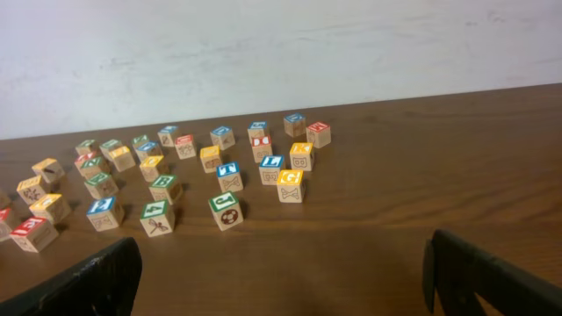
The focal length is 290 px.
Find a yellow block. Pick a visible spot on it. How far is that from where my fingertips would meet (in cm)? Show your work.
Where the fingertips would meet: pixel (277, 261), depth: about 9.5 cm
Yellow block: pixel (290, 178), depth: about 35.3 cm
Forward = object depth - fingertip depth = 35.3 - 9.5 = 25.8 cm
Right of the fingertips: about 1.5 cm
Down from the fingertips: about -0.8 cm
Straight-line distance = sqrt(forward^2 + right^2 + down^2) = sqrt(25.8^2 + 1.5^2 + (-0.8)^2) = 25.9 cm
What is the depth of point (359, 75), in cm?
56.9
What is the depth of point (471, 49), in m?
0.529
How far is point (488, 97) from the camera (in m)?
0.531
